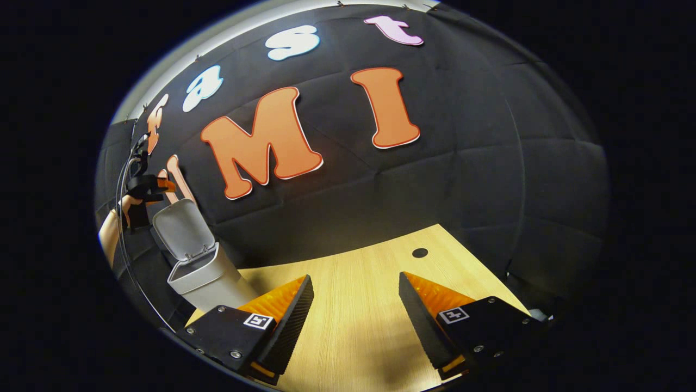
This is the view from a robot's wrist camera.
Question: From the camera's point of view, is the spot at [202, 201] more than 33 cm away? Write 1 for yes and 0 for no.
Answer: 1

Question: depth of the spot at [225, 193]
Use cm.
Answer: Close to 53.4 cm.

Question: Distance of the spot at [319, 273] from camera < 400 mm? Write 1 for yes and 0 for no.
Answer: 0

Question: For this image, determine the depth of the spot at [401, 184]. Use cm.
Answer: Estimated at 63.4 cm.

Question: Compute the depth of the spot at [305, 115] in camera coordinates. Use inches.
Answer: It's roughly 19.6 in from the lens.

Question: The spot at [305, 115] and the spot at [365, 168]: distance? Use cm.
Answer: Close to 29.2 cm.

